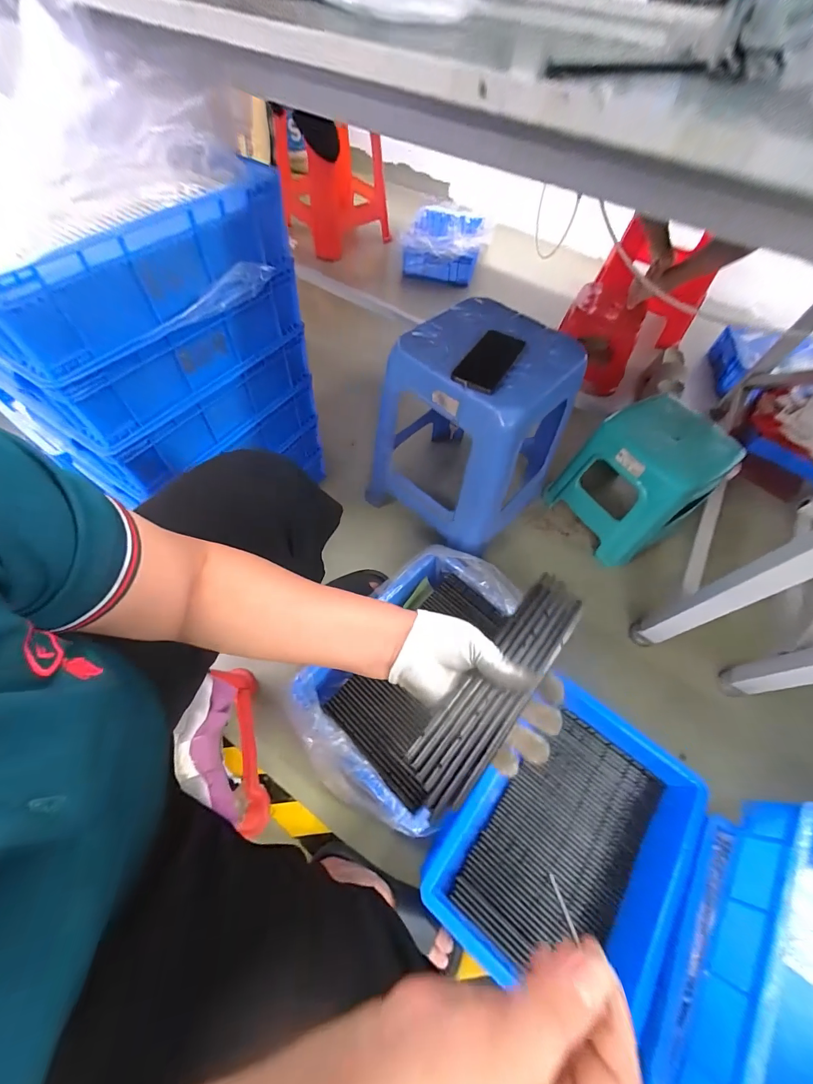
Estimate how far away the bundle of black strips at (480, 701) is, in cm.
33.1
